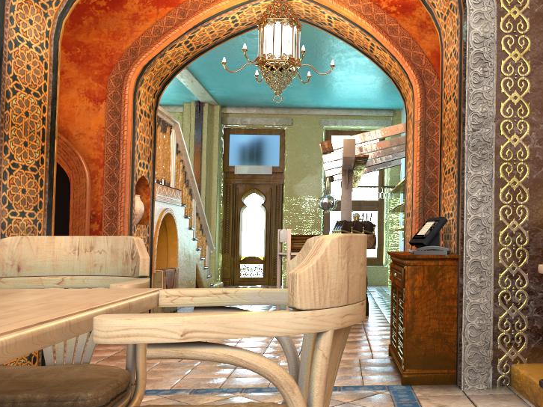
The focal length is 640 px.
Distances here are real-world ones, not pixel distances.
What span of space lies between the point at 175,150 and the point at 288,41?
164 inches

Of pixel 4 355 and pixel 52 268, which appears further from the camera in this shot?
pixel 52 268

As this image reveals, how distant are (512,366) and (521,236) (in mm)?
1033

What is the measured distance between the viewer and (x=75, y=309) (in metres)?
1.50

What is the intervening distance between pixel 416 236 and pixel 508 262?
102 centimetres

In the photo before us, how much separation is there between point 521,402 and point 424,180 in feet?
13.6

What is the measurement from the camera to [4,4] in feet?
17.9

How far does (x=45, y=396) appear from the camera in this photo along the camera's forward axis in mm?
2169

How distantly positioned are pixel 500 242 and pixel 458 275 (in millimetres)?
424

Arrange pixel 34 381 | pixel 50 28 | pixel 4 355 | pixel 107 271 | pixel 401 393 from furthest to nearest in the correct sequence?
pixel 50 28
pixel 401 393
pixel 107 271
pixel 34 381
pixel 4 355

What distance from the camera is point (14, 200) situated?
5.65 metres

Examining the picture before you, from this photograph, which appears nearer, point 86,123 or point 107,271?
point 107,271

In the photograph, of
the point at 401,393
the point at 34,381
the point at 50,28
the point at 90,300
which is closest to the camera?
the point at 90,300

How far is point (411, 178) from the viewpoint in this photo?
8.32 metres

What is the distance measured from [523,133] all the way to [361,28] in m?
4.02

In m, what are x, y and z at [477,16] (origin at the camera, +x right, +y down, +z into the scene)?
(1.58, -1.47, 4.83)

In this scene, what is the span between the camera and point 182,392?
500cm

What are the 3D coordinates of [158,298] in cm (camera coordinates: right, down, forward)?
(-33, 29, 201)

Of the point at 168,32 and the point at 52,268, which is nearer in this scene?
the point at 52,268

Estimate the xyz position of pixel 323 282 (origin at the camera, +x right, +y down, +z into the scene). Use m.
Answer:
(0.12, 0.17, 1.38)

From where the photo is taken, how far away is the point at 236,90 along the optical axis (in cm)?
1447

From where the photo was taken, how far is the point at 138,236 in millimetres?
8862

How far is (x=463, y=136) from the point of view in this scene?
489cm
